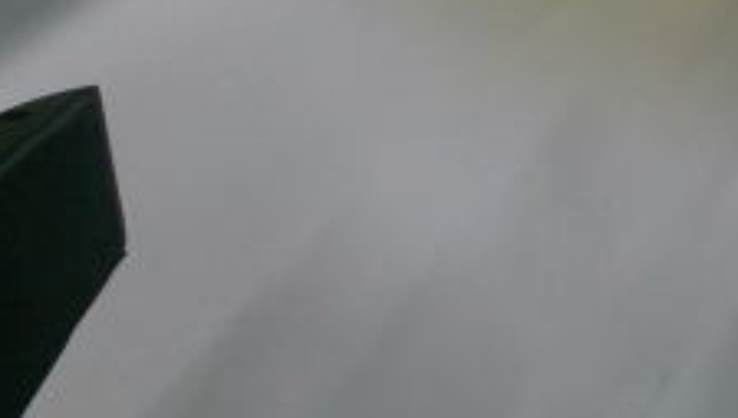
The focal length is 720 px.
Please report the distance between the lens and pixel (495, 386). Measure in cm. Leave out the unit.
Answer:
13.0
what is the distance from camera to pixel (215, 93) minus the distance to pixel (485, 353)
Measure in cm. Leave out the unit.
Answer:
2.4
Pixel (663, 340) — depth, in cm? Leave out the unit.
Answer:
13.2
